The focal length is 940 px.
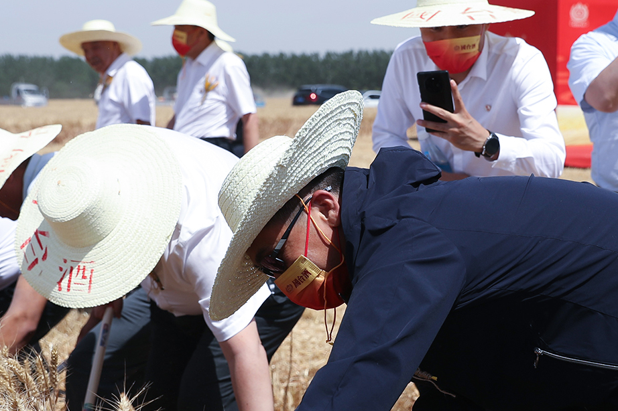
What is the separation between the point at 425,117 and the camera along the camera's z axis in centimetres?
328

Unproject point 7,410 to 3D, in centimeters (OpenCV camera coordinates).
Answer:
(-69, 47, 217)

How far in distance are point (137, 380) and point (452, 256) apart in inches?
79.2

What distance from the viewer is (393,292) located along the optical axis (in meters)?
1.57

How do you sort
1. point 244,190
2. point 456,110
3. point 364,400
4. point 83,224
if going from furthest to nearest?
point 456,110 → point 83,224 → point 244,190 → point 364,400

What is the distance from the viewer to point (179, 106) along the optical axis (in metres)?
6.85

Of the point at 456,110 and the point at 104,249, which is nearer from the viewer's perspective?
the point at 104,249

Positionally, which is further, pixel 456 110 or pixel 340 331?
pixel 456 110

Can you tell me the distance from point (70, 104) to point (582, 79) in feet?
170

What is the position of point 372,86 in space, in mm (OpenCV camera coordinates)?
(3685, -6960, 54799)

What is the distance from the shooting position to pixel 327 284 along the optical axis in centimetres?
182

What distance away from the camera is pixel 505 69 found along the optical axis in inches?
133

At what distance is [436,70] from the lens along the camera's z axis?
128 inches

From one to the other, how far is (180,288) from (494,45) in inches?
56.6

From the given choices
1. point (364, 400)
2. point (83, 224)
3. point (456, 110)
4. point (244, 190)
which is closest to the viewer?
point (364, 400)

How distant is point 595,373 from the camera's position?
186 cm

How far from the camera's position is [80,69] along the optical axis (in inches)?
2703

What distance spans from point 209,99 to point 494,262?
5040 millimetres

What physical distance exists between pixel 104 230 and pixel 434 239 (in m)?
1.24

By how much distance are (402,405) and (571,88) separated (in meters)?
1.57

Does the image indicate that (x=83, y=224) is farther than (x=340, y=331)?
Yes

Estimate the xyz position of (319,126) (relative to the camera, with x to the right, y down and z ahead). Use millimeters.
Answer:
(20, -152, 1801)

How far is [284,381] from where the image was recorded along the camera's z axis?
15.1 feet
